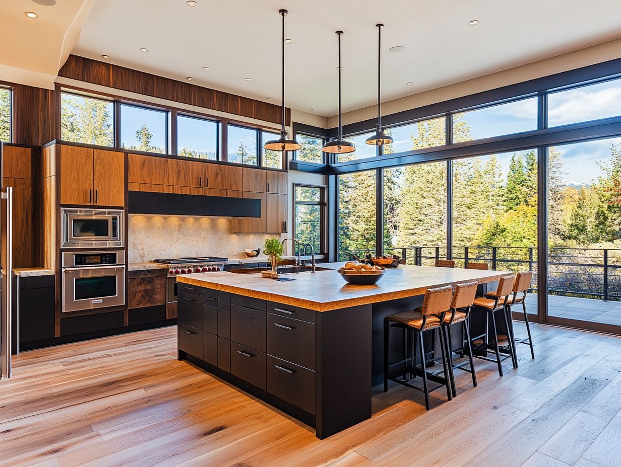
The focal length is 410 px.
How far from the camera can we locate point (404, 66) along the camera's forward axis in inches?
230

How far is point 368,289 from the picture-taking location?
3.15m

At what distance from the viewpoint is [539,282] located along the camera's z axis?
18.8 ft

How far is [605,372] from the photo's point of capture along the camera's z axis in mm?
3775

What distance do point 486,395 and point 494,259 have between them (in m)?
3.35

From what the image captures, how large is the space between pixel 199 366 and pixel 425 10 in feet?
14.2

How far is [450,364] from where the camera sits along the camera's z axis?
10.8 ft

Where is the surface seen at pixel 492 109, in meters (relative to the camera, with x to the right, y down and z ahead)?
(2.76, -1.88, 6.23)

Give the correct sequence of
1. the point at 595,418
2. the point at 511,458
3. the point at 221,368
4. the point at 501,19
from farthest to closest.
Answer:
the point at 501,19
the point at 221,368
the point at 595,418
the point at 511,458

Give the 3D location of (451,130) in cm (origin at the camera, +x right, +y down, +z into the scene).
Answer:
(230, -168, 667)

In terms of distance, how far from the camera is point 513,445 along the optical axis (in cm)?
249

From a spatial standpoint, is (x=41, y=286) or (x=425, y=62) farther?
(x=425, y=62)

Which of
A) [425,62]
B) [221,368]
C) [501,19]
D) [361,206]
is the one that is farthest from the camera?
[361,206]

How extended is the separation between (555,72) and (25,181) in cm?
699

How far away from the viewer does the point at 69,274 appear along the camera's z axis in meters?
4.87

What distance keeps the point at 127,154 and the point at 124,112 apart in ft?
2.79

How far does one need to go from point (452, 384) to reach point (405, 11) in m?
3.73

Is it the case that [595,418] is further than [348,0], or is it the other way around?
[348,0]

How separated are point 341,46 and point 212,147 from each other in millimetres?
2801

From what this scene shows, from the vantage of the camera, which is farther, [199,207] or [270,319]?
[199,207]

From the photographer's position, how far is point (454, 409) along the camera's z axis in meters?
3.02

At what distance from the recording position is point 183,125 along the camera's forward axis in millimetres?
6508

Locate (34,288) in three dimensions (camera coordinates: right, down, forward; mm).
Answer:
(-3142, 628, 4668)
